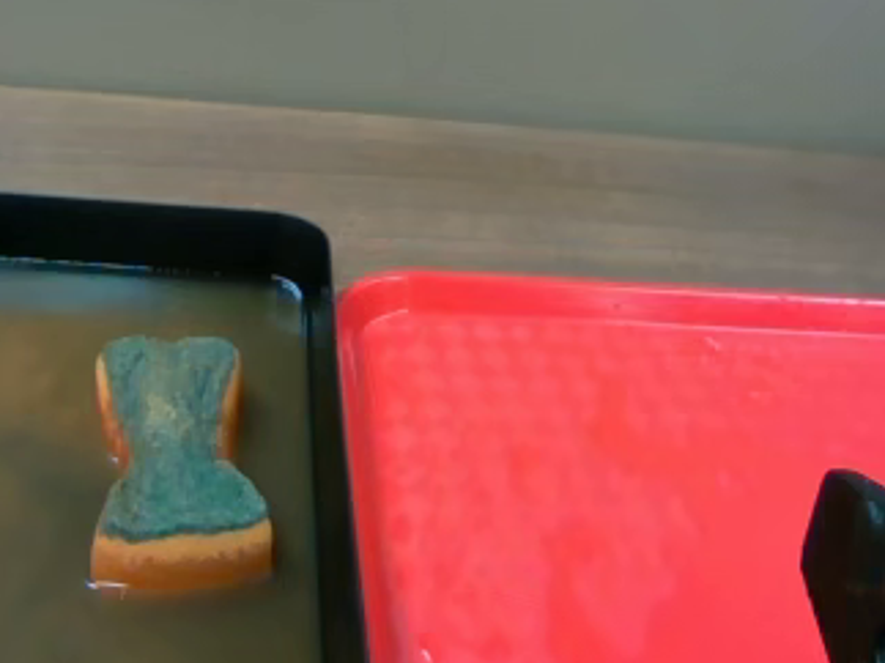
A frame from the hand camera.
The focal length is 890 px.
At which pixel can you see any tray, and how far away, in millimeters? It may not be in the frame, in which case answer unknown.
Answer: (x=697, y=480), 348 mm
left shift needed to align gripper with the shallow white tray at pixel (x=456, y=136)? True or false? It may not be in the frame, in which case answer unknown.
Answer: unknown
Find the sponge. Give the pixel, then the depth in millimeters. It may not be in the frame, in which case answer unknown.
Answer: (x=176, y=467), 277 mm
